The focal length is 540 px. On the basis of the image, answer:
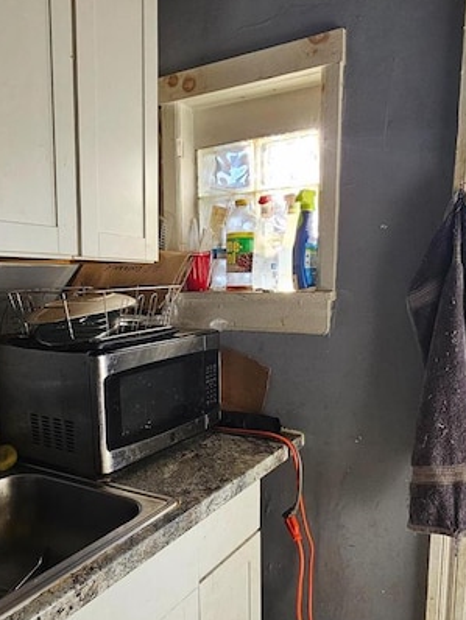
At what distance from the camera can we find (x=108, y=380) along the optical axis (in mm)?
1140

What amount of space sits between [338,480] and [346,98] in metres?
1.02

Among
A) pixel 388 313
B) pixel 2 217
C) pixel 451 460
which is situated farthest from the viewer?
pixel 388 313

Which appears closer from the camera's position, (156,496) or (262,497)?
(156,496)

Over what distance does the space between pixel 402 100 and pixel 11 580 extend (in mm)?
1448

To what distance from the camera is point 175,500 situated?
3.41 ft

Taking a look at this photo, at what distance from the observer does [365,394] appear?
1.48m

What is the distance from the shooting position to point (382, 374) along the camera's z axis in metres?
1.47

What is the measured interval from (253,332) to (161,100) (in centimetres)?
78

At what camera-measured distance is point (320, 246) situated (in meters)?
1.54

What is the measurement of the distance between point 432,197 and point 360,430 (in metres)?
0.62

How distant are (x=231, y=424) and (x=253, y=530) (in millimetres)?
330

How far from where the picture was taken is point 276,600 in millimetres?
1615

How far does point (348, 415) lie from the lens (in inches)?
59.3

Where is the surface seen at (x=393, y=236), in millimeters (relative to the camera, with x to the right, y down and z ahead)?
(397, -170, 1455)

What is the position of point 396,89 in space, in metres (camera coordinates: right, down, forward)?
(0.39, -0.52, 1.46)

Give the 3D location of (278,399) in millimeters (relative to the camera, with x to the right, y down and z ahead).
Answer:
(128, 279, 1603)

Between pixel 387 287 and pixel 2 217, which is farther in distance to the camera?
pixel 387 287

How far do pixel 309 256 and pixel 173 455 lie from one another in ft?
2.19

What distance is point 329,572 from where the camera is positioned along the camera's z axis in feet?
4.98

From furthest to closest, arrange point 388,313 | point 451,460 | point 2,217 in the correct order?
point 388,313 > point 451,460 > point 2,217

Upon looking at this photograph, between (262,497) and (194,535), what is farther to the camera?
(262,497)

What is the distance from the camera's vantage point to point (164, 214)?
5.85 ft
